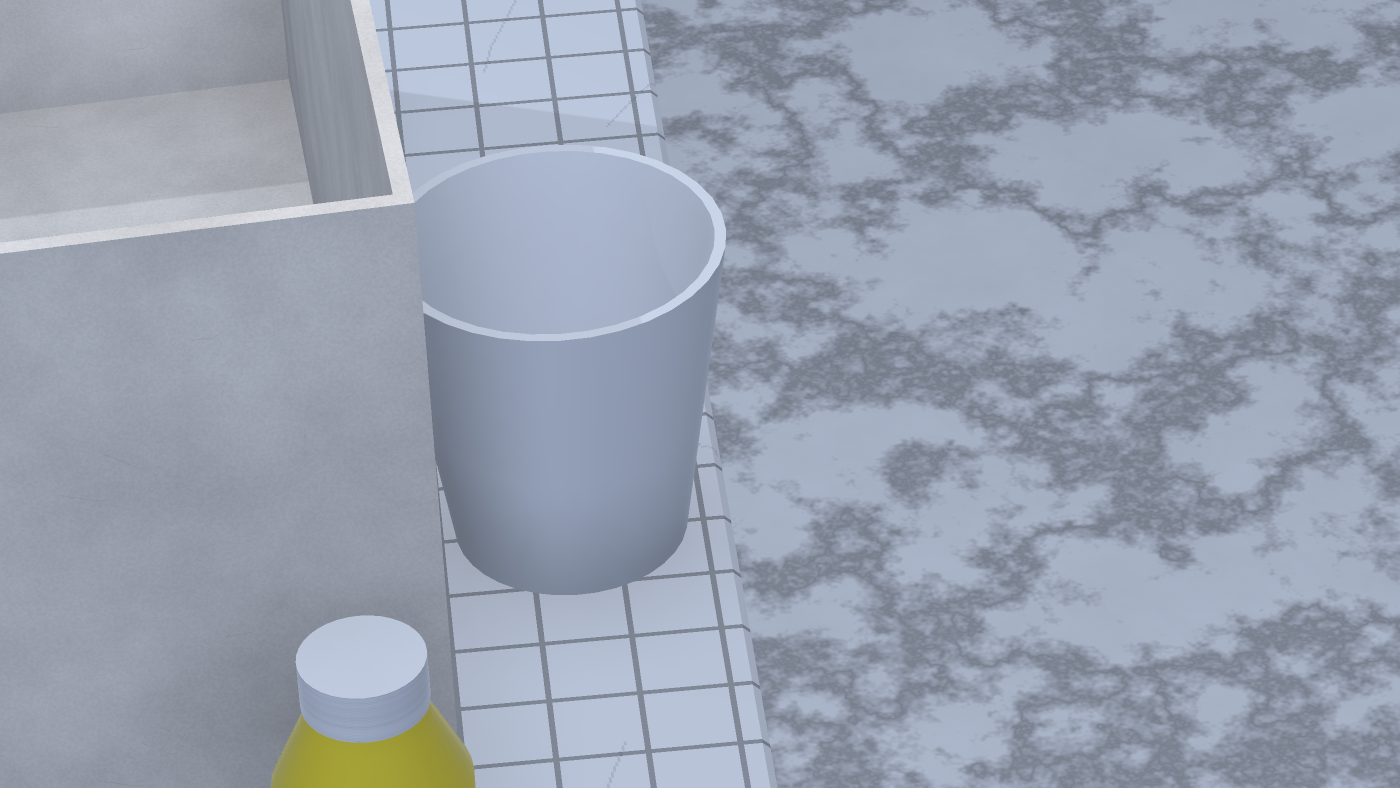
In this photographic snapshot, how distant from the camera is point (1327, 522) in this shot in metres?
2.772

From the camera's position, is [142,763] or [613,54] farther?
[613,54]

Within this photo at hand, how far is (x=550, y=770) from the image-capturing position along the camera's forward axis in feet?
4.418

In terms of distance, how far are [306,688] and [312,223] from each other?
109mm

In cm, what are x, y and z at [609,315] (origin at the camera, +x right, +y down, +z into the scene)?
(-2.5, -2.1, 142.9)

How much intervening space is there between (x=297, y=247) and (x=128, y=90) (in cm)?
44.7

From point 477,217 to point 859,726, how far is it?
4.154 feet

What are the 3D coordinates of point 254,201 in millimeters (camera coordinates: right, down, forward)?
(-132, -57, 1556)

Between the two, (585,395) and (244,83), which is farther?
(244,83)

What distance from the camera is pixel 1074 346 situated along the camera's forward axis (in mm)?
2907

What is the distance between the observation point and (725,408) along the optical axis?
2.872 metres

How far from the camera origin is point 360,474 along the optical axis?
3.957ft

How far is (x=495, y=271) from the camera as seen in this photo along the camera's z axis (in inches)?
55.90

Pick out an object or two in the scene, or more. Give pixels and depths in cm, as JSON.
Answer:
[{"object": "cup", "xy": [576, 410], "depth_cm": 135.6}]

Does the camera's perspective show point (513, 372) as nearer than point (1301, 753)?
Yes

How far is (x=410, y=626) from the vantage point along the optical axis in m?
1.234

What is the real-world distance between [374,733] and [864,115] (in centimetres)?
193.0

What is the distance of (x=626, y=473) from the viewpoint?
1.378m
